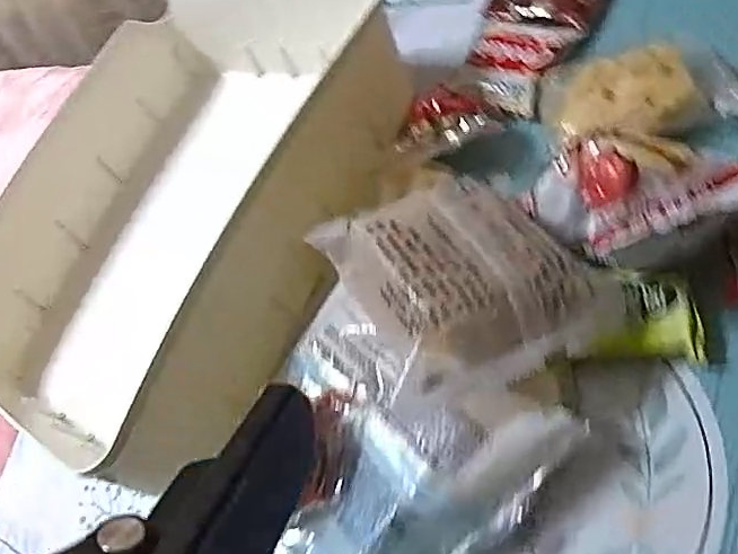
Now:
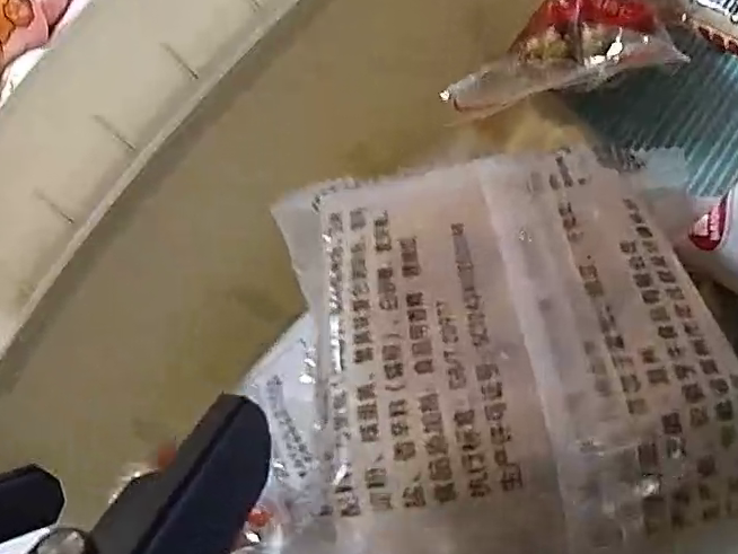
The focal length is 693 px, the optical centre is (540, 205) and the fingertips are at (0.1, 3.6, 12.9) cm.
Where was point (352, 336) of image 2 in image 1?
[406, 266]
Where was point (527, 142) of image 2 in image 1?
[425, 182]
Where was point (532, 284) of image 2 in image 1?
[470, 232]
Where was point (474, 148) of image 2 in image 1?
[395, 190]
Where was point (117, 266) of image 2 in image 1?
[206, 306]
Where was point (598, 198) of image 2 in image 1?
[484, 197]
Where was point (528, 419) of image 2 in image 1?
[490, 275]
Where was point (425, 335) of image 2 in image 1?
[437, 258]
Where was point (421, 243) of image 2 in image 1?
[416, 227]
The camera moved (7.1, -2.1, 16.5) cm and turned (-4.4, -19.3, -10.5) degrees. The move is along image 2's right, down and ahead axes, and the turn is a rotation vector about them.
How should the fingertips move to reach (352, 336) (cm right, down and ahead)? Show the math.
Same point in image 1: (406, 266)
Lens distortion: small
Without the rotation = (406, 266) rotated by (4.4, 19.3, 10.5) degrees = (637, 208)
Disparity in x = 637 − 352 = 285 px
Pixels from centre = 637 − 540 = 97 px
Depth = (focal length × move right − pixels from centre × move ahead) / disparity = (693 × 7.1 − 97 × 16.5) / 285 = (4920.3 − 1600.5) / 285 = 3319.8 / 285 = 11.6 cm
Right of the camera ≈ -3.3 cm
Down from the camera ≈ 2.3 cm
Offset = (right, down, depth) − fingertips = (-3.3, 2.3, 11.6) − (0.1, 3.6, 12.9) = (-3.4, -1.3, -1.3) cm
Would the fingertips close on that exact spot? maybe
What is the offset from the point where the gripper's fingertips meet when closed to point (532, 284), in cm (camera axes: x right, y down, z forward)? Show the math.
Same point in image 1: (470, 232)
Lens distortion: small
Without the rotation = (470, 232) rotated by (4.4, 19.3, 10.5) degrees = (707, 187)
Disparity in x = 707 − 532 = 175 px
Pixels from centre = 707 − 540 = 167 px
Depth = (focal length × move right − pixels from centre × move ahead) / disparity = (693 × 7.1 − 167 × 16.5) / 175 = (4920.3 − 2755.5) / 175 = 2164.8 / 175 = 12.4 cm
Right of the camera = (x − centre x) × depth / focal length = (532 − 540) × 12.4 / 693 = -0.1 cm
Down from the camera = (y − centre y) × depth / focal length = (284 − 205) × 12.4 / 693 = 1.4 cm
Offset = (right, down, depth) − fingertips = (-0.1, 1.4, 12.4) − (0.1, 3.6, 12.9) = (-0.2, -2.2, -0.5) cm
Would the fingertips close on that exact spot? no
